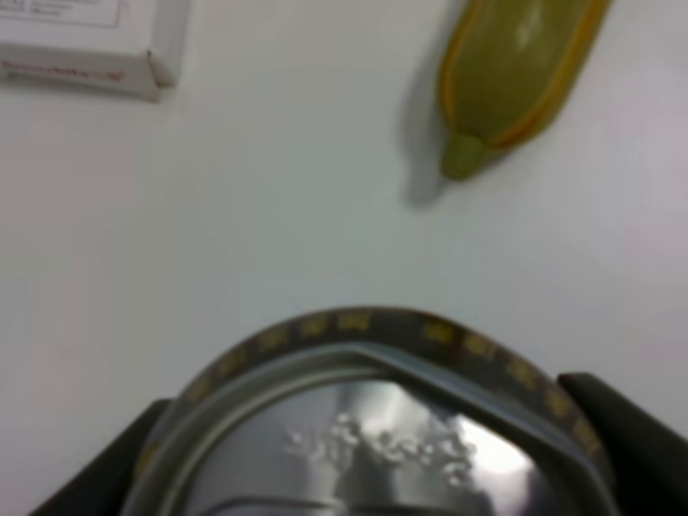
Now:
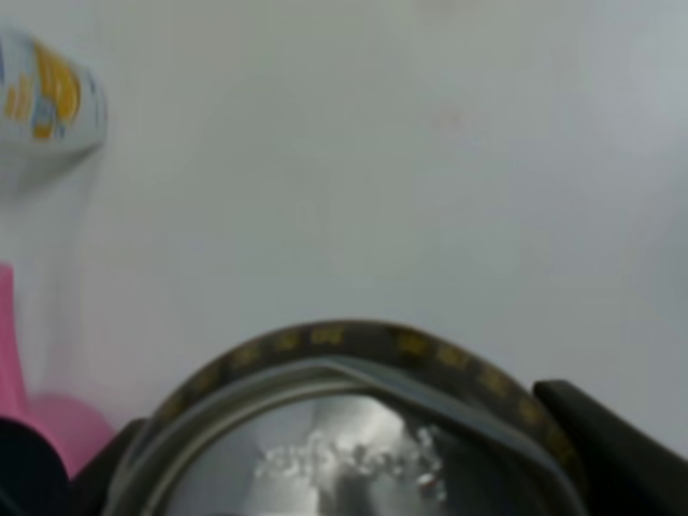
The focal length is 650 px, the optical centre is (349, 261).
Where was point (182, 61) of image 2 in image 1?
[43, 289]
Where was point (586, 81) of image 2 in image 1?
[614, 295]
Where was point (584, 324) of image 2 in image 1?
out of view
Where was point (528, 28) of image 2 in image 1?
[527, 226]
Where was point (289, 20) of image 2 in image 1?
[200, 226]
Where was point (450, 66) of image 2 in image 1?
[428, 280]
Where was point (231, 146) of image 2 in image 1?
[118, 411]
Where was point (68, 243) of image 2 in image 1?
out of view
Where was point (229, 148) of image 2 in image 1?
[114, 415]
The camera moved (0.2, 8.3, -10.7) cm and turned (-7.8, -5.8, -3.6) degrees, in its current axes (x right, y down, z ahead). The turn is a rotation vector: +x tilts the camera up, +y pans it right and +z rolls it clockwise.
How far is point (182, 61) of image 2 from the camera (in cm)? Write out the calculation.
Match in image 1: (43, 289)
Lens distortion: small
Without the rotation = (43, 289) rotated by (7.8, 5.8, 3.6) degrees = (120, 184)
Shift in y = 184 - 61 = 123 px
Pixels from centre = 184 - 261 = -77 px
Depth = (focal length · move down - pixels from centre · move ahead) / shift = (650 · 8.3 - (-77) · (-10.7)) / 123 = (5395 - 823.9) / 123 = 4571.1 / 123 = 37.2 cm
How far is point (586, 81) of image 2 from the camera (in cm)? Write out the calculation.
Match in image 1: (614, 295)
Lens distortion: small
Without the rotation = (614, 295) rotated by (7.8, 5.8, 3.6) degrees = (694, 225)
Shift in y = 225 - 81 = 144 px
Pixels from centre = 225 - 261 = -36 px
Depth = (focal length · move down - pixels from centre · move ahead) / shift = (650 · 8.3 - (-36) · (-10.7)) / 144 = (5395 - 385.2) / 144 = 5009.8 / 144 = 34.8 cm
